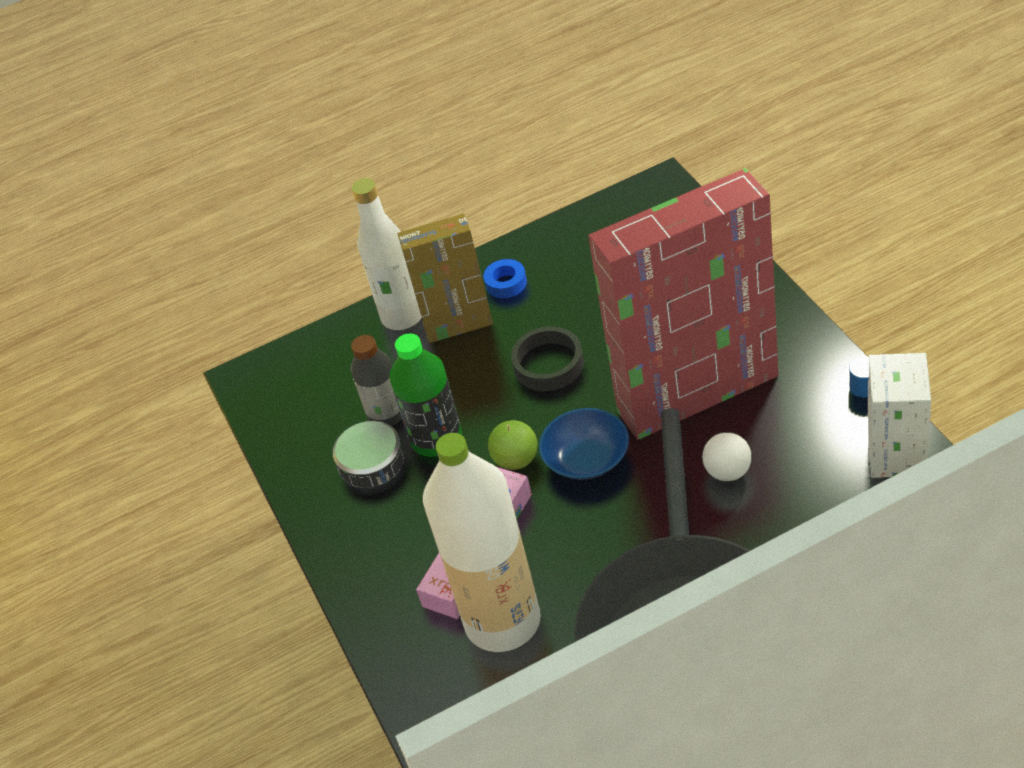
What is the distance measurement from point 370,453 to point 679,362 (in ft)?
1.297

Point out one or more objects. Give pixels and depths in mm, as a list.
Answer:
- bottle (422, 395): 1854 mm

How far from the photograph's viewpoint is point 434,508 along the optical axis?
1.568 metres

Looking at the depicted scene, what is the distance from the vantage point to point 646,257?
1699mm

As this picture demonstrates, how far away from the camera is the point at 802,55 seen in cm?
334.9

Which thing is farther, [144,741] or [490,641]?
[144,741]

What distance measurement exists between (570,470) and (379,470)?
0.766ft

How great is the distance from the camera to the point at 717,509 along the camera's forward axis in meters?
1.813

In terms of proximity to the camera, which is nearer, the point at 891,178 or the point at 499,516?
the point at 499,516

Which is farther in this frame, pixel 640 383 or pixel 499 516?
pixel 640 383

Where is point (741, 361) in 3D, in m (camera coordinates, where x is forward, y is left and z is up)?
(1.885, -0.279, 0.027)

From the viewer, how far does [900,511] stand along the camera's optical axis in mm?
1144

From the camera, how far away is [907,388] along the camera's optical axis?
1715 millimetres

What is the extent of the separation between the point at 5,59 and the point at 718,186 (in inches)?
103.97

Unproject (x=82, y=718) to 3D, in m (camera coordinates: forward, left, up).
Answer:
(2.503, 0.693, -0.540)

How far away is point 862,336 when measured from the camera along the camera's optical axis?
2.784 meters

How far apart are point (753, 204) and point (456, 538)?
0.500 m

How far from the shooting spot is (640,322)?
176.4 centimetres
